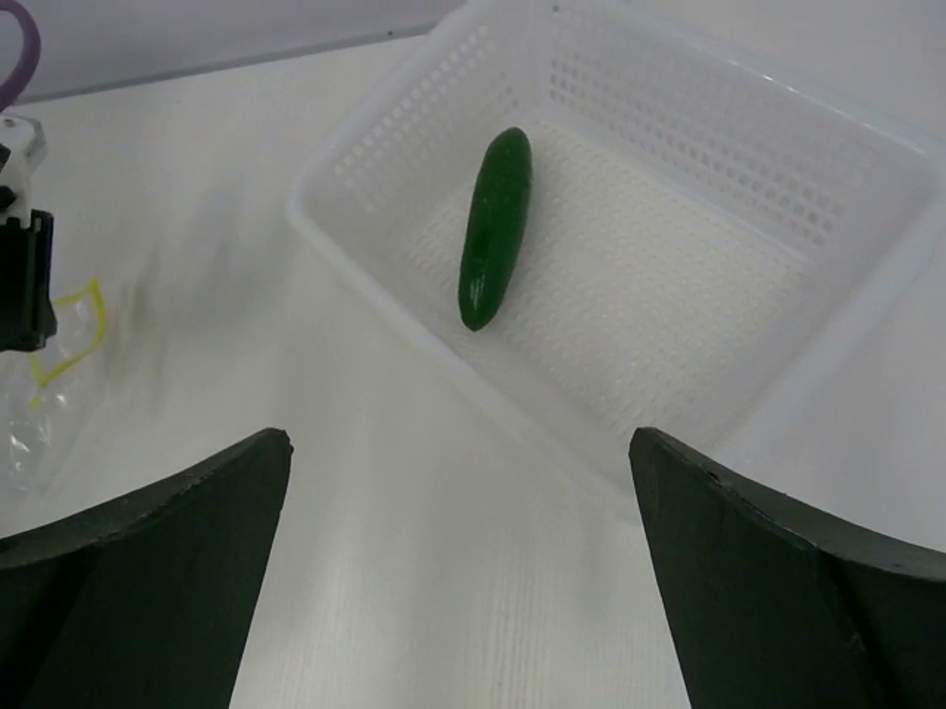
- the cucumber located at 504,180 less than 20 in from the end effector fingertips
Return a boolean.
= true
